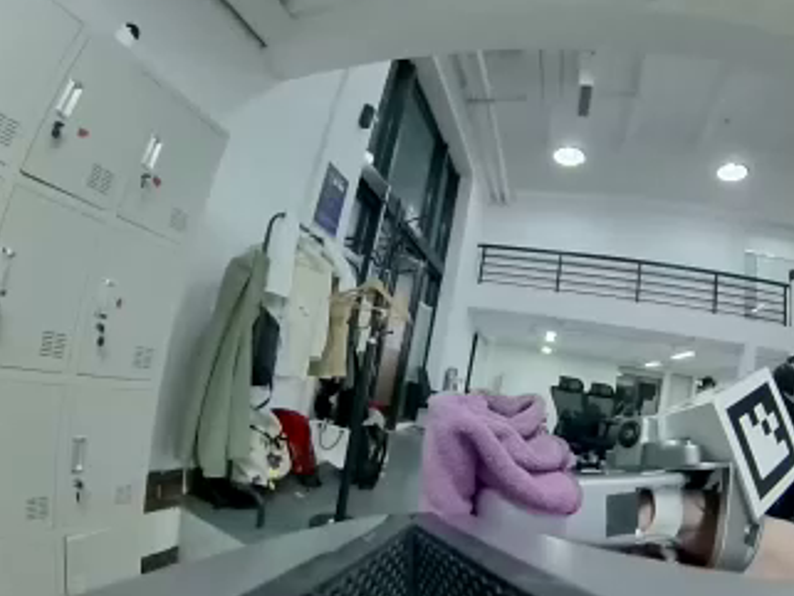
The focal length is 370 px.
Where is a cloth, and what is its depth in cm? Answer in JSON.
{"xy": [483, 438], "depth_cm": 14.8}
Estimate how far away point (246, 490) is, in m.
1.657
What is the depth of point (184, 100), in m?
0.977
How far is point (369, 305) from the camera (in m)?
1.946
